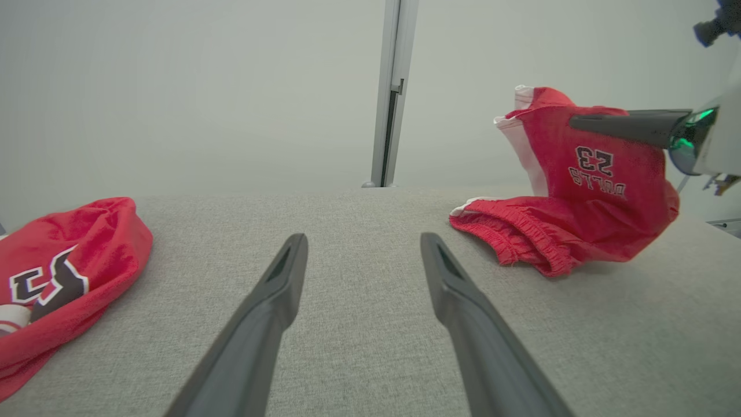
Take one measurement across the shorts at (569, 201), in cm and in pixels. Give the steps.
Actual span ~ 15.6 cm
Opposite edges: (537, 269), (614, 108)
Apparent span = sqrt((614 - 537)**2 + (269 - 108)**2) = 178 px
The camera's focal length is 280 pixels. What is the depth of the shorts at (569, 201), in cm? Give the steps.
Distance = focal length * actual span / apparent span = 280 * 15.6 / 178 = 24.5 cm
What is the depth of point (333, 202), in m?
0.39
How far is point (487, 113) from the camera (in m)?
0.72
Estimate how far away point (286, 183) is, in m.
0.74
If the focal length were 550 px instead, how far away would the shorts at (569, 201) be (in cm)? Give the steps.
Distance = focal length * actual span / apparent span = 550 * 15.6 / 178 = 48.2 cm
